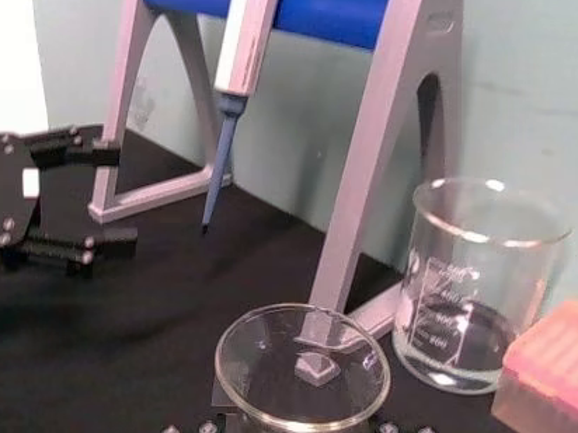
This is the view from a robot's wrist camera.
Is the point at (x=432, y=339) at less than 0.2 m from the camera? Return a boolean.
False
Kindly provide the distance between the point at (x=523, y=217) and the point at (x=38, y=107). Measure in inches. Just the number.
36.5
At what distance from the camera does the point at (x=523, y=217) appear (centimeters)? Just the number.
36.3
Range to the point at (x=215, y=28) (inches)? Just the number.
23.5
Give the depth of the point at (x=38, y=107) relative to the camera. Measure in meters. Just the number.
1.017
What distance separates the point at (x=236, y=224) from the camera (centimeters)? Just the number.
55.2
